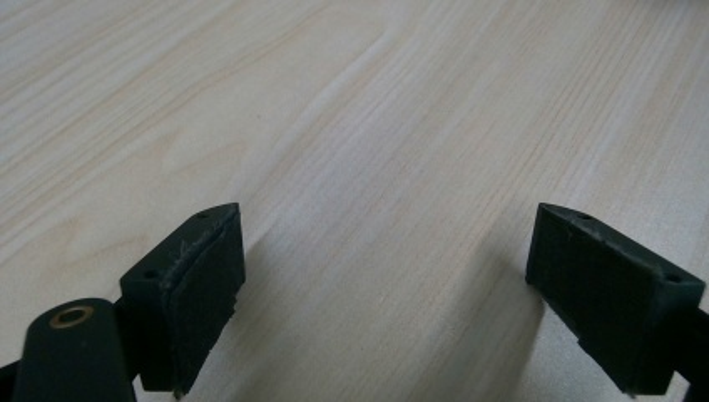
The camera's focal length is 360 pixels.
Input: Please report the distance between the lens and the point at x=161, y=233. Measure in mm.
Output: 108 mm
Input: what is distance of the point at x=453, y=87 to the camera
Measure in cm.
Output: 13 cm
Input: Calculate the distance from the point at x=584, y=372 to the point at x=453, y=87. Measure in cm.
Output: 10 cm
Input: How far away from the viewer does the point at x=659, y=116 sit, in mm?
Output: 125 mm
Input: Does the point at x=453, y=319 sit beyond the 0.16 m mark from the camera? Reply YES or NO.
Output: NO
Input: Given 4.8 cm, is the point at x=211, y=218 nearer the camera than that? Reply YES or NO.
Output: NO
